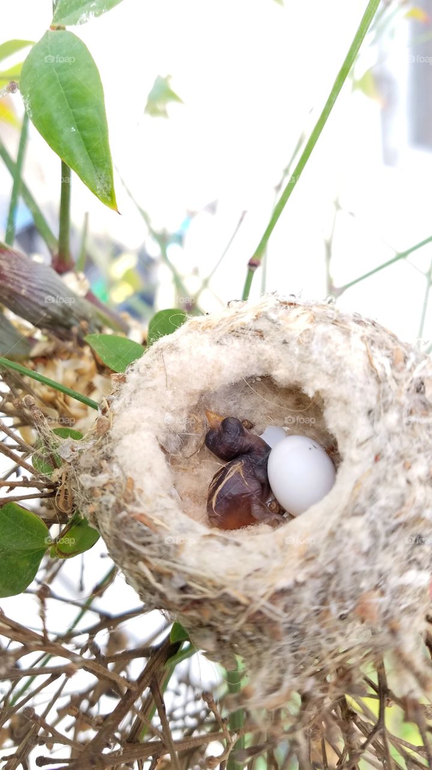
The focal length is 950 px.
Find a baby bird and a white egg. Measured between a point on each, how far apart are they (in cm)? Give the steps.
Baby bird: at (237, 475), depth ≈ 16.7 cm
White egg: at (300, 473), depth ≈ 15.5 cm
Offset across the image ≈ 1.0 cm
Depth offset = 16.7 − 15.5 = 1.2 cm
Distance = √(offset across the image² + depth offset²) = √(1.0² + 1.2²) = 1.6 cm
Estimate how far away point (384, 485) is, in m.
0.134
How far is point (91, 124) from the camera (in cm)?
12.8
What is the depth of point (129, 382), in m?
0.153
